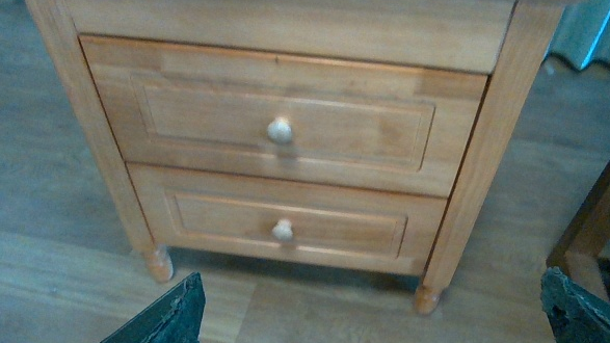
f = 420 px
To line up the gripper with the round knob at x=281, y=133, which way, right or left, should the round knob at x=281, y=133 be moved in the camera's view?
right
If a grasp were aimed at the exact centre of this view, on which side of the gripper would the drawer at x=206, y=211 be, left or right?
left
To hold on to the part of the drawer at x=206, y=211 with a single half-width crop, which side should I cut away, right or left?
right
Suppose the round knob at x=281, y=133 was the goal and the gripper had been traveling to the left as the camera sees it. Has it overshot or stopped short?
stopped short
